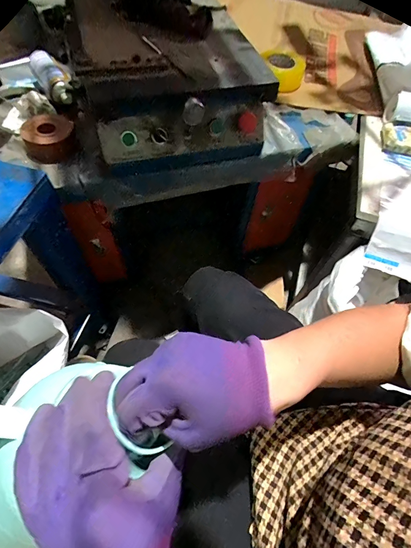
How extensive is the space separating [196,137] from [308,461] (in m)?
0.585

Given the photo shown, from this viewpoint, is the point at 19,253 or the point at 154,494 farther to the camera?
the point at 19,253

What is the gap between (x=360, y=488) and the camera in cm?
24.1

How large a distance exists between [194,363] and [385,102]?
0.846 metres

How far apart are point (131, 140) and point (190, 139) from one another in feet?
0.380

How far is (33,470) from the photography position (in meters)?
0.218

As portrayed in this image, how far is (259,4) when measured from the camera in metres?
0.971

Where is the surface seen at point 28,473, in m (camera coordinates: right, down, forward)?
(-0.124, 0.139, 0.218)

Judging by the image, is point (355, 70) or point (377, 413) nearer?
point (377, 413)

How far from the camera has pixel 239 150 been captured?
2.320 feet

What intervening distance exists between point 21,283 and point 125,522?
36.92 inches

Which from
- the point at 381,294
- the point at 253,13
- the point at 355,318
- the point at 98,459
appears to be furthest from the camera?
the point at 253,13

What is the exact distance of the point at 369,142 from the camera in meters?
0.746

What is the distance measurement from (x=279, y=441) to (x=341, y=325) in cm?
18.5

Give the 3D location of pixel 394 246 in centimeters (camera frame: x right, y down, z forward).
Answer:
(37.5, -5.5, 61.9)

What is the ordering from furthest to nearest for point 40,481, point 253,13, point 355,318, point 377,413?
point 253,13, point 377,413, point 355,318, point 40,481

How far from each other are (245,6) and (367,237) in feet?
2.971

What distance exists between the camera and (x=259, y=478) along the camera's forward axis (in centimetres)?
36.5

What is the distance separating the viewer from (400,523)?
20.2 centimetres

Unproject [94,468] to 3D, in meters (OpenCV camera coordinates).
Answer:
(-0.066, 0.116, 0.185)

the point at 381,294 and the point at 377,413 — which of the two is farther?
the point at 381,294

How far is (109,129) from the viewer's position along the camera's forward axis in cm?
58.5

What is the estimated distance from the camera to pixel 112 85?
579 mm
